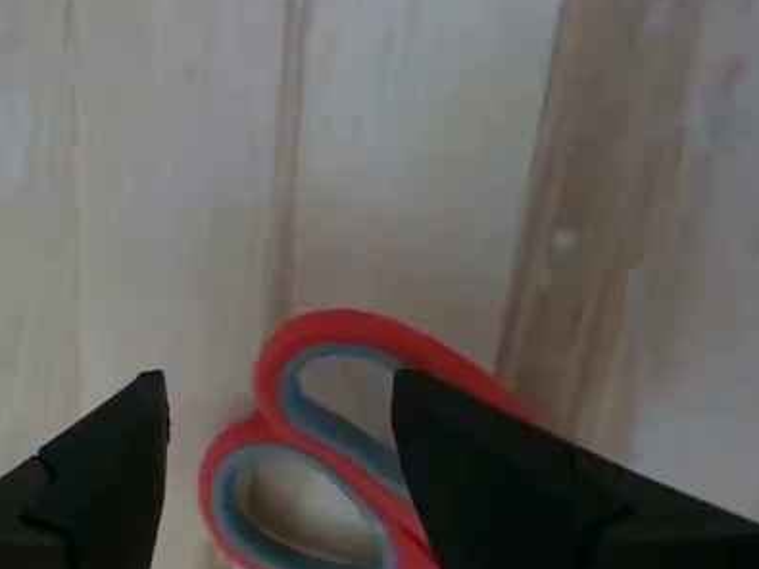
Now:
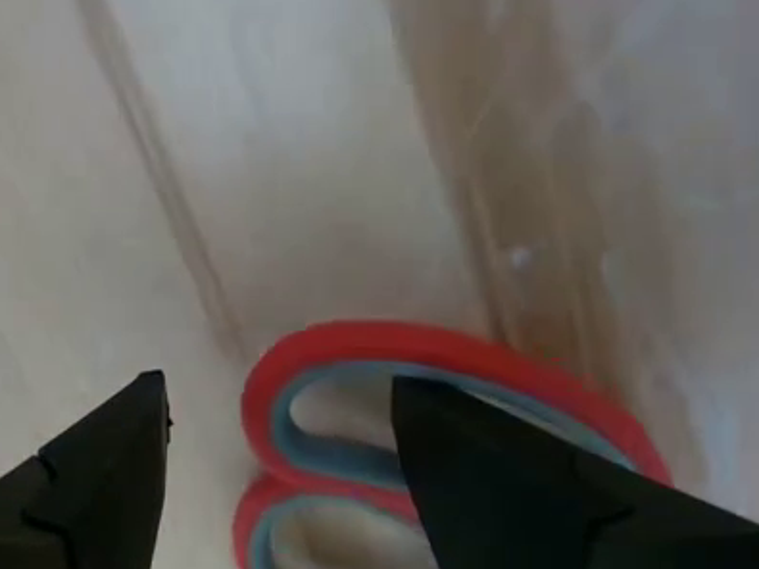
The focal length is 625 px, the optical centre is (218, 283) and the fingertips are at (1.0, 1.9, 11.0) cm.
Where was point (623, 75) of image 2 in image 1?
[729, 119]
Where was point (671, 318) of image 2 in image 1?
[662, 342]
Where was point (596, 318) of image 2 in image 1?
[601, 320]
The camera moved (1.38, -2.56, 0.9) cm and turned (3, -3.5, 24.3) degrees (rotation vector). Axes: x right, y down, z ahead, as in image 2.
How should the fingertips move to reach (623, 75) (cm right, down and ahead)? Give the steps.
In image 1: (729, 119)
Lens distortion: small
With the camera's turn undone = (729, 119) rotated by (-3, 3.5, -24.3) degrees = (671, -62)
Parallax in y = -62 - 75 = -137 px
Pixels from centre = -62 - 283 = -345 px
Depth = (focal length * move down - pixels from centre * move ahead) / parallax = (625 * (-2.56) - (-345) * 0.9) / (-137) = (-1600 - (-310.5)) / (-137) = -1289.5 / (-137) = 9.4 cm
Right of the camera = (x - centre x) * depth / focal length = (623 - 218) * 9.4 / 625 = 6.1 cm
Down from the camera = (y - centre y) * depth / focal length = (75 - 283) * 9.4 / 625 = -3.1 cm
Offset = (right, down, depth) - fingertips = (6.1, -3.1, 9.4) - (1.0, 1.9, 11.0) = (5.1, -5.0, -1.6) cm
Between the fingers? no
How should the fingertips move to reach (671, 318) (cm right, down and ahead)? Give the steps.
In image 1: (662, 342)
Lens distortion: small
With the camera's turn undone = (662, 342) rotated by (-3, 3.5, -24.3) degrees = (711, 172)
Parallax in y = 172 - 318 = -146 px
Pixels from centre = 172 - 283 = -111 px
Depth = (focal length * move down - pixels from centre * move ahead) / parallax = (625 * (-2.56) - (-111) * 0.9) / (-146) = (-1600 - (-99.9)) / (-146) = -1500.1 / (-146) = 10.3 cm
Right of the camera = (x - centre x) * depth / focal length = (671 - 218) * 10.3 / 625 = 7.5 cm
Down from the camera = (y - centre y) * depth / focal length = (318 - 283) * 10.3 / 625 = 0.6 cm
Offset = (right, down, depth) - fingertips = (7.5, 0.6, 10.3) - (1.0, 1.9, 11.0) = (6.5, -1.3, -0.7) cm
Between the fingers? no
